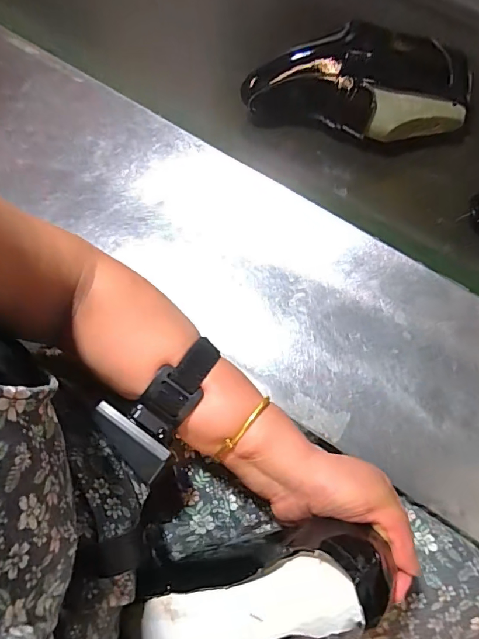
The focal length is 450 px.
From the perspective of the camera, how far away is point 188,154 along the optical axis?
0.556 m

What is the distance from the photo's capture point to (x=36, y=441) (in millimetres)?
236

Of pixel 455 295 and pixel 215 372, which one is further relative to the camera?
pixel 455 295

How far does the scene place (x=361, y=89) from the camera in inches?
22.57

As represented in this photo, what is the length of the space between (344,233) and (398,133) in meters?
0.166

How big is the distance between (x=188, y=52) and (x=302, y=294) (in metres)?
0.895

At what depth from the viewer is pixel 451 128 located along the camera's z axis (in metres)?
0.581

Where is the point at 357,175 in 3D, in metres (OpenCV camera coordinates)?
(0.158, -0.190, 0.617)

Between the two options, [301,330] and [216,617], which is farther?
[301,330]

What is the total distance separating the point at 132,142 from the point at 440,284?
0.393m

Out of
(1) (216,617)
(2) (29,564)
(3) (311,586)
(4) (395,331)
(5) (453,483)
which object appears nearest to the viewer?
(2) (29,564)

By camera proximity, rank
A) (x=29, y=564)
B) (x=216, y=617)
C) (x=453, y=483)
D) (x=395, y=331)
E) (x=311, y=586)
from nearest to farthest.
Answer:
(x=29, y=564) < (x=311, y=586) < (x=216, y=617) < (x=453, y=483) < (x=395, y=331)

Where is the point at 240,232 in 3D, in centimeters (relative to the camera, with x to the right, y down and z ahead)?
(0.2, -9.7, 52.2)

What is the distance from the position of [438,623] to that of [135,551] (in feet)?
0.830

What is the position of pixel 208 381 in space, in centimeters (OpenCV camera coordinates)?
(-2.2, 4.5, 31.8)

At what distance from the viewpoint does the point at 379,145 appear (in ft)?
1.965

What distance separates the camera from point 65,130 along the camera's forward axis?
575 mm

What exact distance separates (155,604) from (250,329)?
27.7 centimetres

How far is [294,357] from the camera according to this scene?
47.9 centimetres

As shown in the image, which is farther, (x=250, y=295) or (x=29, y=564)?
(x=250, y=295)

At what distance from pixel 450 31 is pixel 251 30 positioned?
1.542 feet

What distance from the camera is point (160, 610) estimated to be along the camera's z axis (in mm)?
335

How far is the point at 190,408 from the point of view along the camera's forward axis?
1.029ft
